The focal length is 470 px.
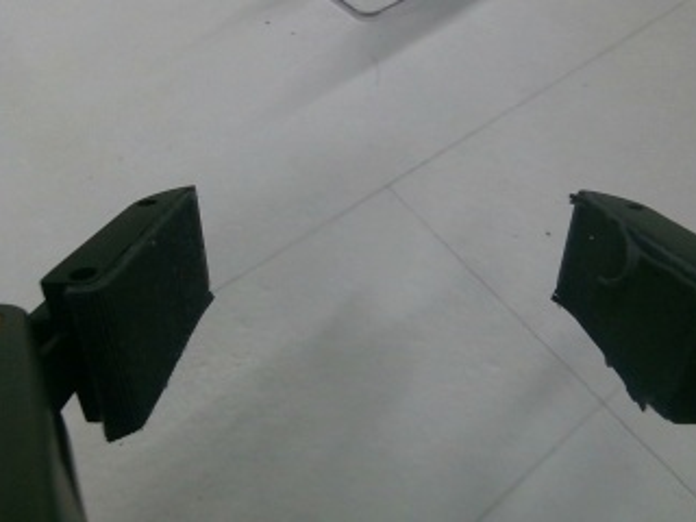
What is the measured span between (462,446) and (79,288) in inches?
3.74

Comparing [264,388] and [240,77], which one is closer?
[264,388]

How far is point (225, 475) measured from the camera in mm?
118

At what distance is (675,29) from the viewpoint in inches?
7.81

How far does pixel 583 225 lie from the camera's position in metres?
0.09

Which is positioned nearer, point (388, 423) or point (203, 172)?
point (388, 423)

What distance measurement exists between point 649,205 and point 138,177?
0.17 meters

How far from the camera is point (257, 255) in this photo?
5.89 inches

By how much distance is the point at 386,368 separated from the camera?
0.426 ft

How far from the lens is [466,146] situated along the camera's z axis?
0.17 metres

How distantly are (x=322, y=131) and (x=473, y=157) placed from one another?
0.182 feet

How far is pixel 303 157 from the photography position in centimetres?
17.0

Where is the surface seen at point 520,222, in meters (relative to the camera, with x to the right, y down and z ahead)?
(0.056, -0.012, 0.152)

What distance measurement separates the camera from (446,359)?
0.13 m

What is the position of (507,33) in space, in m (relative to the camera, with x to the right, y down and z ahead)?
(0.068, -0.097, 0.200)

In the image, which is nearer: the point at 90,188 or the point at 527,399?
the point at 527,399

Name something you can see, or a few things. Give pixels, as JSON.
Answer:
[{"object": "box", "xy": [370, 5]}]

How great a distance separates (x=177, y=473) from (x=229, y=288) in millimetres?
52
